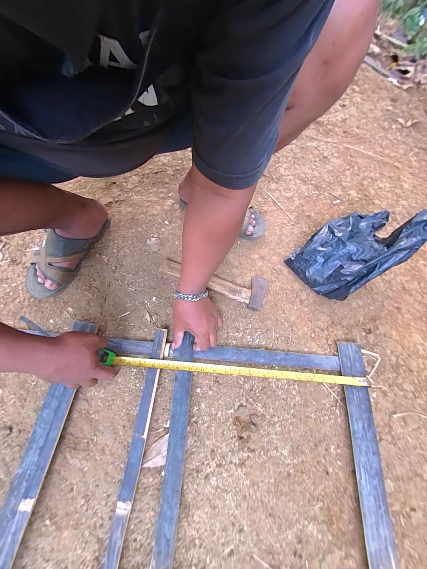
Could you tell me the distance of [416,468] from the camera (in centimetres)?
39.8

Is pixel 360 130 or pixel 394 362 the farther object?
pixel 360 130

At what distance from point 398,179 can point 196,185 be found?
0.808 meters

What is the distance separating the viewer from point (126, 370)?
1.456 feet

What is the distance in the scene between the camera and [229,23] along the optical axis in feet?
0.466

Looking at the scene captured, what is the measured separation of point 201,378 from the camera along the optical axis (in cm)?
44.8

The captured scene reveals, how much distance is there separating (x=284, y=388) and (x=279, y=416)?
0.178 feet

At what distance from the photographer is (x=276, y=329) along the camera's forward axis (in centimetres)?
49.4

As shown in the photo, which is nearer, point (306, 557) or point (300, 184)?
point (306, 557)

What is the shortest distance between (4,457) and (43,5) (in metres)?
0.616

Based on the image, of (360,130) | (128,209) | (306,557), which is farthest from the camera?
(360,130)

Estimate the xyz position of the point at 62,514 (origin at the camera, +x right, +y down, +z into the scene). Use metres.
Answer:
(-0.260, 0.397, 0.355)

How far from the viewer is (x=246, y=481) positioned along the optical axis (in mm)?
384

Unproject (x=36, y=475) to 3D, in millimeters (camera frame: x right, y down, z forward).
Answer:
(-305, 328, 353)

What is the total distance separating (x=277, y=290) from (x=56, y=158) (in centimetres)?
48.9

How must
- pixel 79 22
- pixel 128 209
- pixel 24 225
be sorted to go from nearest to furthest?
pixel 79 22 → pixel 24 225 → pixel 128 209

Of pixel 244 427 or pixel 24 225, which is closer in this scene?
pixel 24 225

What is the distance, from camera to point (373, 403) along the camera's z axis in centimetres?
43.8

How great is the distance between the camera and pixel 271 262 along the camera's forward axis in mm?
568

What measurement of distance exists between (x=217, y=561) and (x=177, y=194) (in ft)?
2.646

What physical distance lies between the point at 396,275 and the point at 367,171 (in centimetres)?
39.4

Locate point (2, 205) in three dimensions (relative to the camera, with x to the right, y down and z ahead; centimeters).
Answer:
(-28.3, -10.6, 27.6)

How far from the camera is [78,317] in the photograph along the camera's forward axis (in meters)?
0.475
